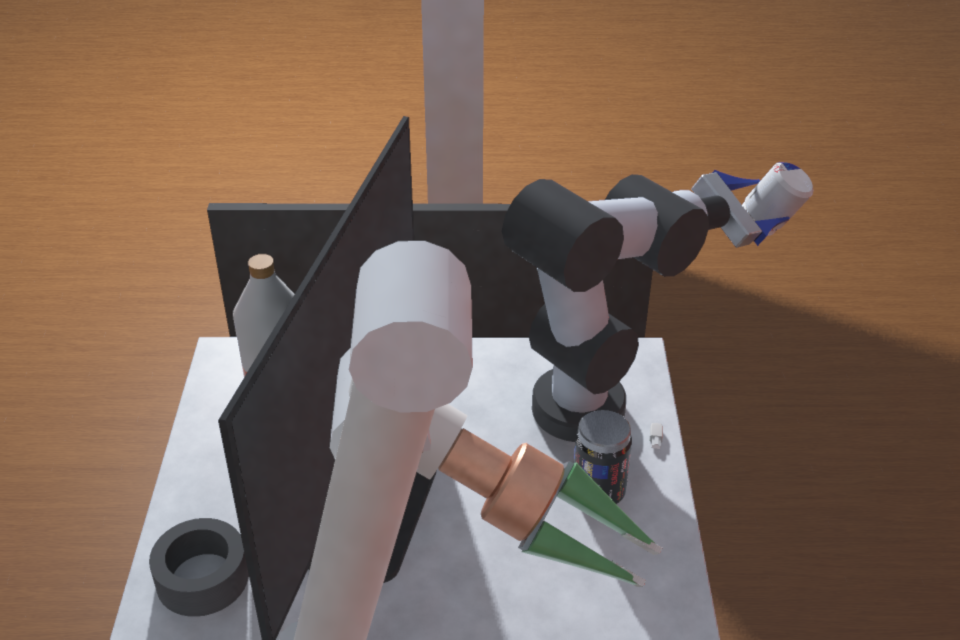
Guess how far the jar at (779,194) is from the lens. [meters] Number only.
1.68
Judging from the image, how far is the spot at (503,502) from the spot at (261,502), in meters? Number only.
0.27
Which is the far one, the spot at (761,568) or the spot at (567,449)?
spot at (761,568)
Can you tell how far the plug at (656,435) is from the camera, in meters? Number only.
1.59
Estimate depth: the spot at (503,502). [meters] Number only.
1.01
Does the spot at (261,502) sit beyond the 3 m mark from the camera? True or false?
False.
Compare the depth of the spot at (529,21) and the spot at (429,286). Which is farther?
spot at (529,21)
